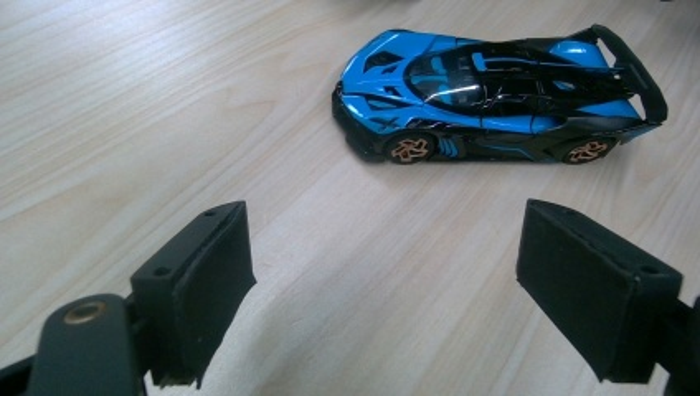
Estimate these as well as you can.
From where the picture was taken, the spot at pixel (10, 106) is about 16.2 centimetres away.
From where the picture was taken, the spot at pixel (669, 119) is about 21.0 centimetres away.
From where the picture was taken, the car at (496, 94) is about 16.0 centimetres away.
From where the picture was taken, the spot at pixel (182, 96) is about 17.6 centimetres away.
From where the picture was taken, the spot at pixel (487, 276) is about 14.9 centimetres away.
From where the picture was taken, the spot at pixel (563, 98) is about 16.5 centimetres away.
